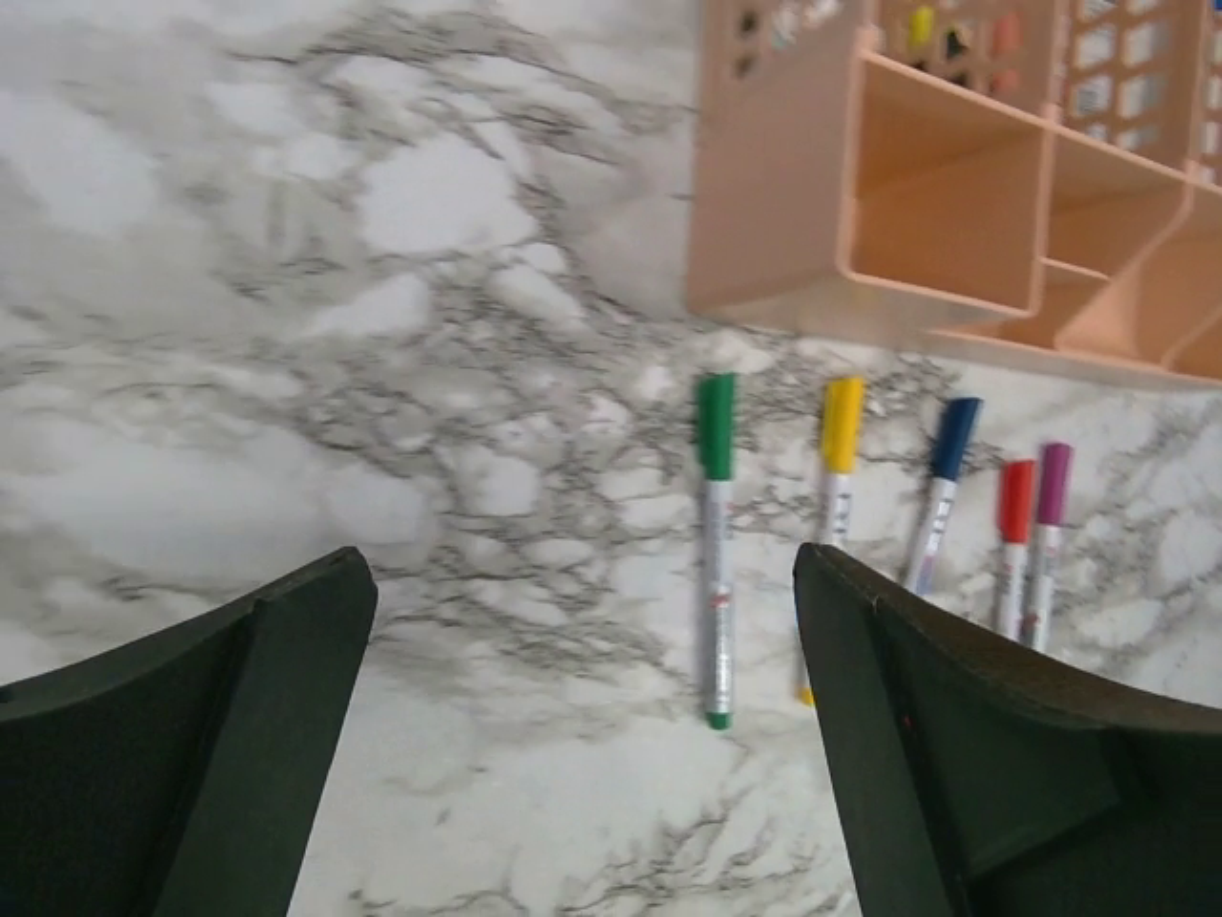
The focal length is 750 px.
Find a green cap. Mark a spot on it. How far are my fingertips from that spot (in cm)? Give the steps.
Where the fingertips would meet: pixel (581, 561), depth ~ 14.9 cm
Green cap: pixel (715, 396), depth ~ 28.6 cm
Forward = object depth - fingertip depth = 28.6 - 14.9 = 13.7 cm
Right of the fingertips ~ 4.4 cm
Down from the fingertips ~ -4.6 cm
Distance = sqrt(forward**2 + right**2 + down**2) = sqrt(13.7**2 + 4.4**2 + (-4.6)**2) = 15.1 cm
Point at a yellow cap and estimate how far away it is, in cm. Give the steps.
Position in the image: (842, 405)
Opposite edges: (834, 470), (846, 378)
Apparent size = sqrt((846 - 834)**2 + (470 - 378)**2) = 93 px
True size ~ 3.9 cm
Depth = focal length * true size / apparent size = 750 * 3.9 / 93 = 31.5 cm
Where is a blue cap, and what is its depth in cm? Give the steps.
Position in the image: (961, 411)
Opposite edges: (940, 478), (965, 398)
Apparent size = sqrt((965 - 940)**2 + (478 - 398)**2) = 84 px
True size ~ 3.9 cm
Depth = focal length * true size / apparent size = 750 * 3.9 / 84 = 34.8 cm
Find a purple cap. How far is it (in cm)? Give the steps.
Position in the image: (1054, 463)
Opposite edges: (1046, 525), (1059, 444)
Apparent size = sqrt((1059 - 1046)**2 + (525 - 444)**2) = 82 px
True size ~ 4.1 cm
Depth = focal length * true size / apparent size = 750 * 4.1 / 82 = 37.5 cm
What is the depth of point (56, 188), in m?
0.203
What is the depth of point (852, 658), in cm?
11.6
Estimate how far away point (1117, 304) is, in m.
0.360
